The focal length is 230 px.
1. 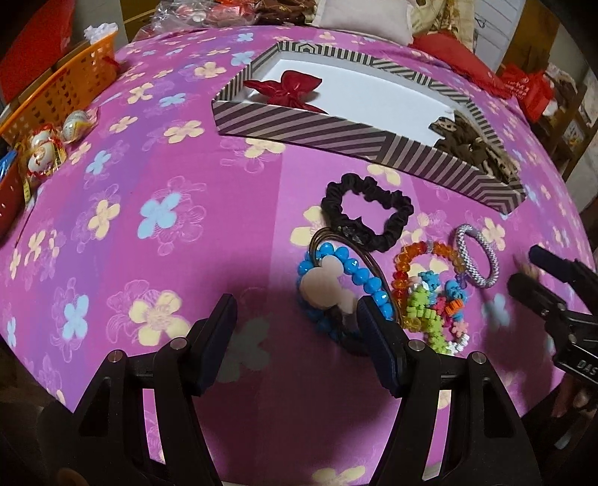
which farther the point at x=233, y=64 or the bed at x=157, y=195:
The point at x=233, y=64.
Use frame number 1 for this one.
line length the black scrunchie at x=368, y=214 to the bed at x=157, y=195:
16.4 cm.
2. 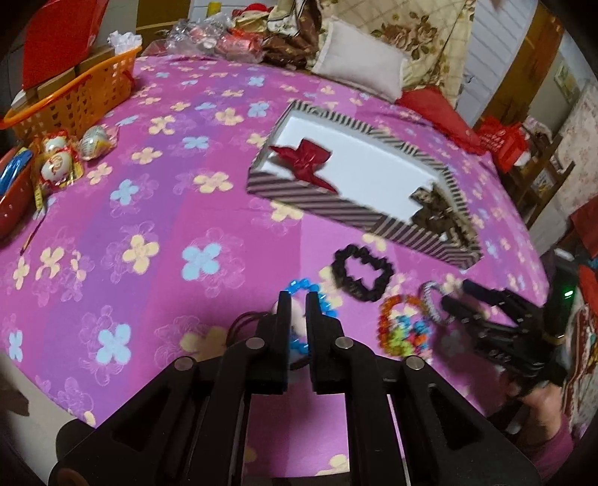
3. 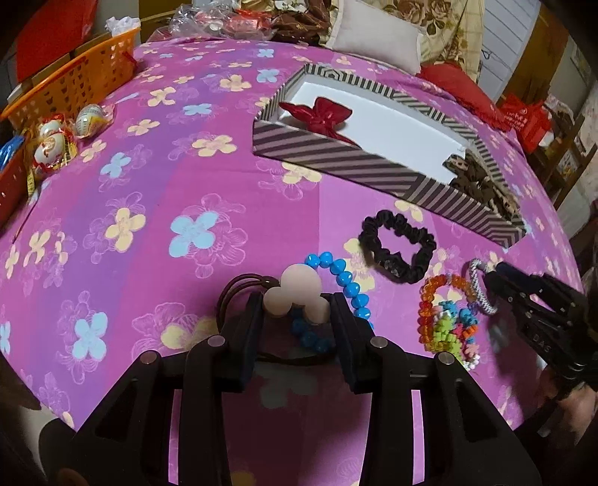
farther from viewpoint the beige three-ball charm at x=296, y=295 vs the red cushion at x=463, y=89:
The red cushion.
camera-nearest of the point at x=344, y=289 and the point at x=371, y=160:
The point at x=344, y=289.
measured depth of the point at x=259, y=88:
27.8 cm.
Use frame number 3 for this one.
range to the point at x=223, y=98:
25.2 cm.
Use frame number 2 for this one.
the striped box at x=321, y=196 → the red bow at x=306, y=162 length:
6.5 cm.
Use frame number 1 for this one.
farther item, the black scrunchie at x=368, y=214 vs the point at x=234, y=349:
The black scrunchie at x=368, y=214.
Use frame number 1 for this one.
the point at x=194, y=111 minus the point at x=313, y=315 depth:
8.5 cm.
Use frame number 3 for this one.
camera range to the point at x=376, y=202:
19.2 cm.
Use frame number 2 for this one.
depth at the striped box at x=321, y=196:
22.7 cm.
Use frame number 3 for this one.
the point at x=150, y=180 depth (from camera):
16.8 cm.
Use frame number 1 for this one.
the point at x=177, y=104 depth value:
21.5 cm.
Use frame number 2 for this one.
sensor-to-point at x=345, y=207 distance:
23.1 cm.
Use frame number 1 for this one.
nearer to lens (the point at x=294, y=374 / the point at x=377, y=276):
The point at x=294, y=374.
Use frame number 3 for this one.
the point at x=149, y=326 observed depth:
11.4 cm.
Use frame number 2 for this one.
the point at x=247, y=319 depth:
17.4 cm.
